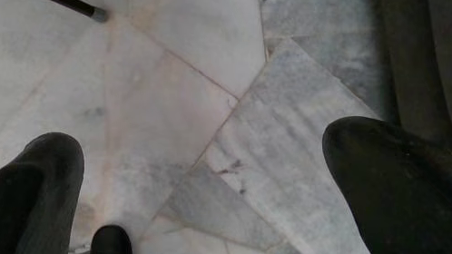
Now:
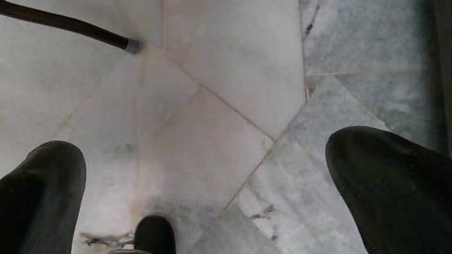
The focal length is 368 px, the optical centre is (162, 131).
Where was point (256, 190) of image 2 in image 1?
[223, 147]
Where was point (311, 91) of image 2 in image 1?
[271, 52]
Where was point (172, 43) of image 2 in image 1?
[138, 12]
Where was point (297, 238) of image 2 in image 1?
[264, 190]
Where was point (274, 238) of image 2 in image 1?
[242, 191]
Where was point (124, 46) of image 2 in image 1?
[92, 14]
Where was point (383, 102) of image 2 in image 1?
[337, 60]
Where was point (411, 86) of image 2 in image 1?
[362, 46]
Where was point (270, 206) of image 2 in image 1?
[237, 161]
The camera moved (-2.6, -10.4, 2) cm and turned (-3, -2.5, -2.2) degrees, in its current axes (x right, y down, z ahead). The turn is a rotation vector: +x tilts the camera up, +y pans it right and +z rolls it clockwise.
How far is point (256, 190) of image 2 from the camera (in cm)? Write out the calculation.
Same point in image 1: (223, 147)
Lens distortion: small
With the camera's turn undone = (223, 147) rotated by (3, 2.5, 2.2) degrees = (239, 130)
Shift in y = 130 - 190 = -60 px
Pixels from centre = 130 - 131 = -1 px
Depth = (focal length * move down - pixels from centre * move ahead) / shift = (368 * (-10.4) - (-1) * 2) / (-60) = (-3827.2 - (-2)) / (-60) = -3825.2 / (-60) = 63.8 cm
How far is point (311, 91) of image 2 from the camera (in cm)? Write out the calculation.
Same point in image 1: (271, 52)
Lens distortion: small
With the camera's turn undone = (271, 52) rotated by (3, 2.5, 2.2) degrees = (294, 35)
Shift in y = 35 - 91 = -56 px
Pixels from centre = 35 - 131 = -96 px
Depth = (focal length * move down - pixels from centre * move ahead) / shift = (368 * (-10.4) - (-96) * 2) / (-56) = (-3827.2 - (-192)) / (-56) = -3635.2 / (-56) = 64.9 cm
